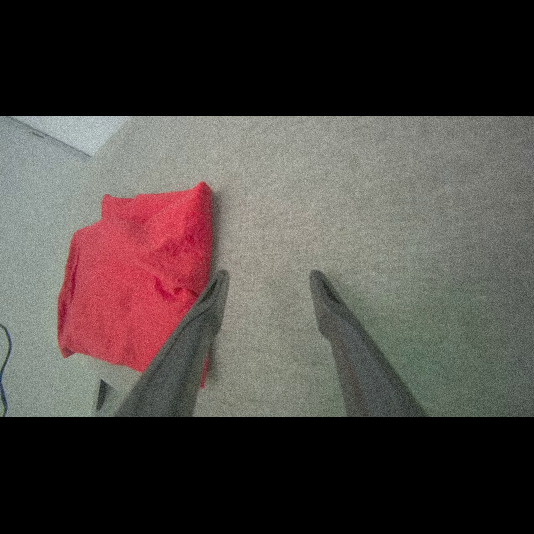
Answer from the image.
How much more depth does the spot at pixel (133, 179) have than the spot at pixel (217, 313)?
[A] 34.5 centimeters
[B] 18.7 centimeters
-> [B] 18.7 centimeters
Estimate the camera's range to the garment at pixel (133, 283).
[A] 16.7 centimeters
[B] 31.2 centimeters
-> [A] 16.7 centimeters
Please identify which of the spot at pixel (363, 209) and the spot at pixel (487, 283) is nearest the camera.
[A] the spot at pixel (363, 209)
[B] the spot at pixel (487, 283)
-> [B] the spot at pixel (487, 283)
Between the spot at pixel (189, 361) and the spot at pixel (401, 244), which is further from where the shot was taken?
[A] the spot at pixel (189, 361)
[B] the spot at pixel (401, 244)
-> [B] the spot at pixel (401, 244)
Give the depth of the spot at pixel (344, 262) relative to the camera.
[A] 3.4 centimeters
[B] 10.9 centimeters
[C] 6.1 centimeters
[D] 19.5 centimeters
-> [B] 10.9 centimeters
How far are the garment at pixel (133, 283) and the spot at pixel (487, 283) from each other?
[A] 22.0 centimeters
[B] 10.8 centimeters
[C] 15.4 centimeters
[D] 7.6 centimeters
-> [A] 22.0 centimeters
